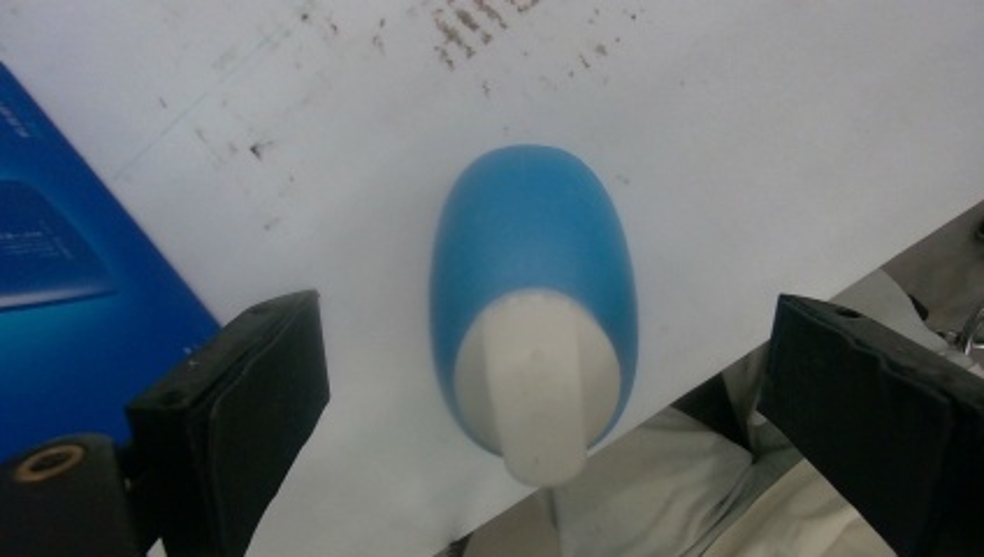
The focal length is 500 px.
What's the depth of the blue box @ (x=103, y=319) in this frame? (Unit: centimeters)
It's 23.2 centimeters away.

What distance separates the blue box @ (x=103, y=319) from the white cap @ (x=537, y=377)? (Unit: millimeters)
Roughly 236 millimeters in a straight line.

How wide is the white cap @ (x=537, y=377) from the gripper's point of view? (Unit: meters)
Just about 0.032 meters.

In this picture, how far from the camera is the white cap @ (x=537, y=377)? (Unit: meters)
0.089 meters.

